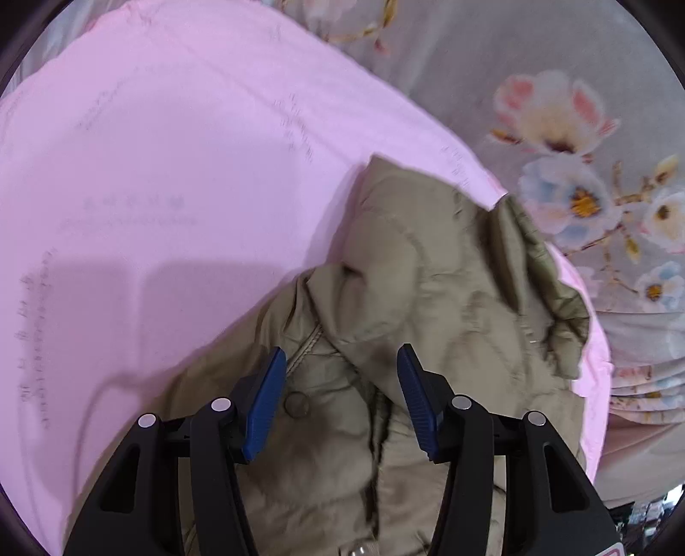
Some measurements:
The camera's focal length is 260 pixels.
Q1. Relative to the camera, is point (x=156, y=244) nearer than point (x=420, y=158)? Yes or no?
A1. Yes

Q2. depth of point (x=376, y=200)
A2. Approx. 0.199 m

Q3. Is point (x=431, y=305) less than 0.4 m out from the lens? Yes or no?
A3. Yes

Q4. Which one is more in the foreground, point (x=275, y=171) or point (x=351, y=358)?
A4. Point (x=351, y=358)

Q5. What distance separates point (x=461, y=175) from the camera?
A5. Approx. 0.326 m

